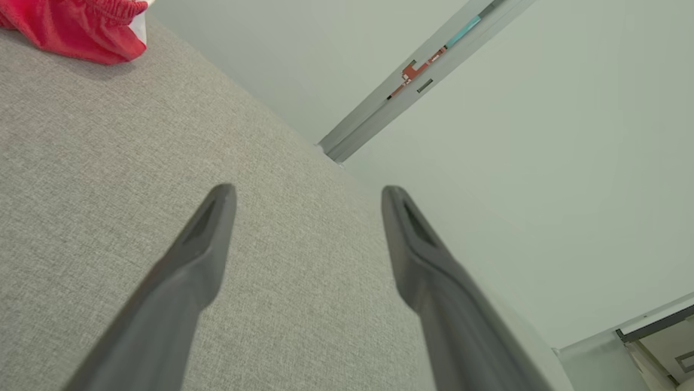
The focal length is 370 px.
Tell me how far into the scene the surface at (211, 6) sits, measured from the camera.
About 24.9 inches from the camera.
Is distance camera to the surface at (1, 37) smaller than 20 inches?
yes
What's the distance to the surface at (684, 236) from the camera position?
Its depth is about 37.7 inches.
